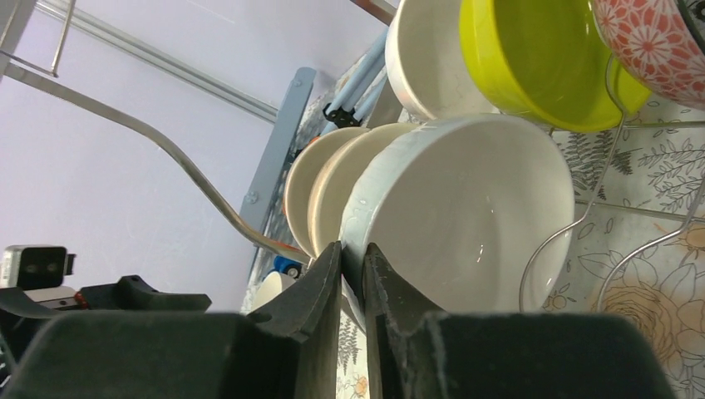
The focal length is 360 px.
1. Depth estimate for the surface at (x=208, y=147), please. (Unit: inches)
Approximately 33.4 in
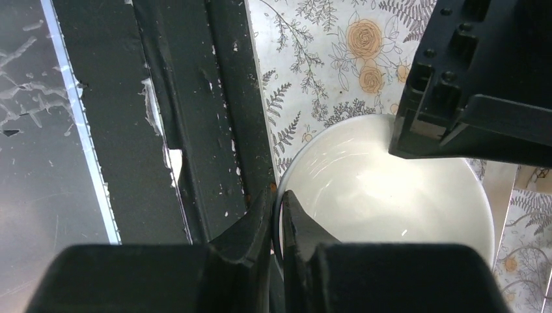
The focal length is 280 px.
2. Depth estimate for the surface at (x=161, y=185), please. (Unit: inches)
Approximately 10.1 in
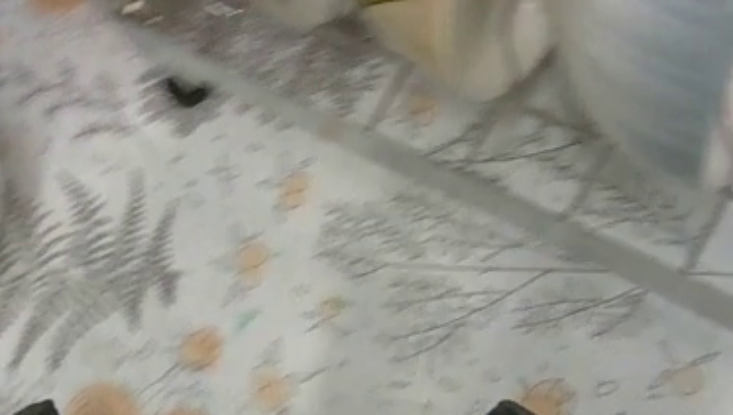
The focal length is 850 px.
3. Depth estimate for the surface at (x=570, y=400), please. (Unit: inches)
Approximately 11.9 in
